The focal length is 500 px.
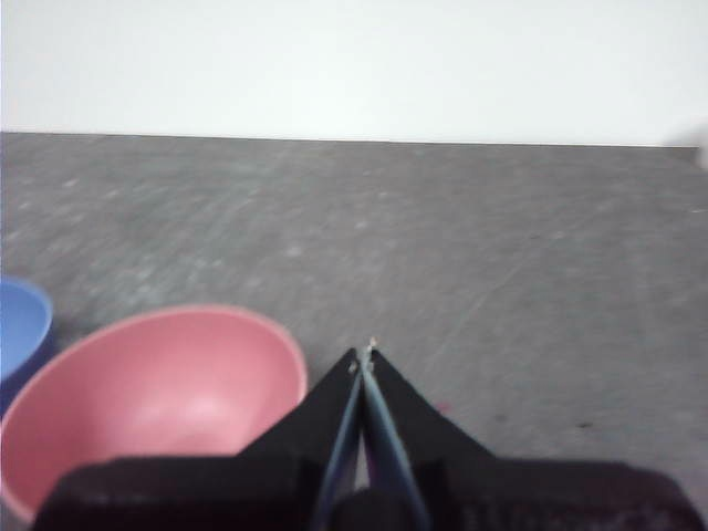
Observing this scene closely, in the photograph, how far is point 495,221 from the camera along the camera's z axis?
559 mm

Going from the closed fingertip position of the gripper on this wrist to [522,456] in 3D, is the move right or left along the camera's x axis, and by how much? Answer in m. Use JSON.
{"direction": "right", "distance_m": 0.099}

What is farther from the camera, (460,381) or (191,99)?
(191,99)

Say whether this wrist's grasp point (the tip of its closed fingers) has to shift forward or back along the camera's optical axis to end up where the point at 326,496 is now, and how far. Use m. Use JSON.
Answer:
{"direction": "back", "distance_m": 0.055}

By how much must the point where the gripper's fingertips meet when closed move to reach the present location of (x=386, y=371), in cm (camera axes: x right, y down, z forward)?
(0.6, -0.1, -2.0)

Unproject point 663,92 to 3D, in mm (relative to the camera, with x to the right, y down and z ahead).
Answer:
(422, -242, 704)

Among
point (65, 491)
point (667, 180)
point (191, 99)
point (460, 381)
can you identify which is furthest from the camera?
point (191, 99)

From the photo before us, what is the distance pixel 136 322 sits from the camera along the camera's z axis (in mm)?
311

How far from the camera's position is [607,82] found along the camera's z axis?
704 millimetres

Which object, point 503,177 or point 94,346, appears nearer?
point 94,346

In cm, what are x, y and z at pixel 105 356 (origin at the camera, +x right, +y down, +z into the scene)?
(-15.5, 5.6, 30.2)

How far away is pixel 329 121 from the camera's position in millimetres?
785

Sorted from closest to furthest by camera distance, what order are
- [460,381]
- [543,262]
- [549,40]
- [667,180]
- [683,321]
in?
[460,381] < [683,321] < [543,262] < [667,180] < [549,40]

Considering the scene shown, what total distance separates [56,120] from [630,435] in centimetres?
92.2

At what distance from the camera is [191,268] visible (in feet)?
1.613

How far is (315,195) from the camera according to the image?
2.058ft

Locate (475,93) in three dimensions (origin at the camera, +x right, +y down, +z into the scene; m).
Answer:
(0.165, -0.251, 0.736)

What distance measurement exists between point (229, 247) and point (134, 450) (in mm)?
254

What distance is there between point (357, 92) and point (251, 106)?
17.1 cm

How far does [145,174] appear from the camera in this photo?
691mm

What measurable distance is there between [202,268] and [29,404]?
0.242 m

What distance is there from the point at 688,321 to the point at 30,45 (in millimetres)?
942

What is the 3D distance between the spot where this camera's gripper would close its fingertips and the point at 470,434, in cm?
22.0

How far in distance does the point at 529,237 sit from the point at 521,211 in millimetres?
59

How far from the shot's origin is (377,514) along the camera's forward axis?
0.064 meters

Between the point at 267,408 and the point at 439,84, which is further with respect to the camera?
the point at 439,84

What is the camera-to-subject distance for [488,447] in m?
0.316
